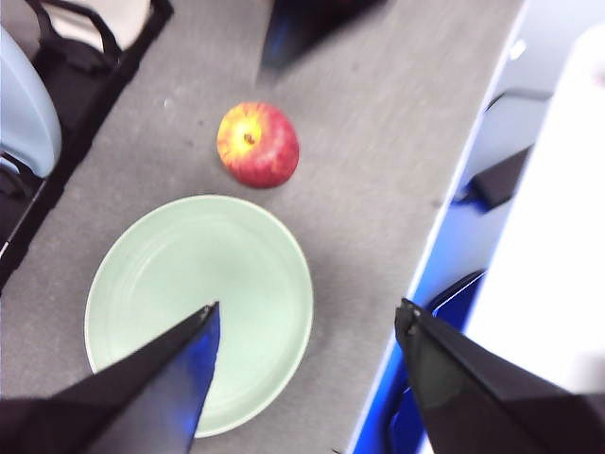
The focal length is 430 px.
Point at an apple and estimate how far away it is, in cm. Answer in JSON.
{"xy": [257, 144], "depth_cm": 35.7}
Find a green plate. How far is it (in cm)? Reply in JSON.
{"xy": [202, 250], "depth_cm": 39.8}
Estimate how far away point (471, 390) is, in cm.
8.6
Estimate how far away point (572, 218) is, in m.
0.351
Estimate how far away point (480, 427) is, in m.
0.084
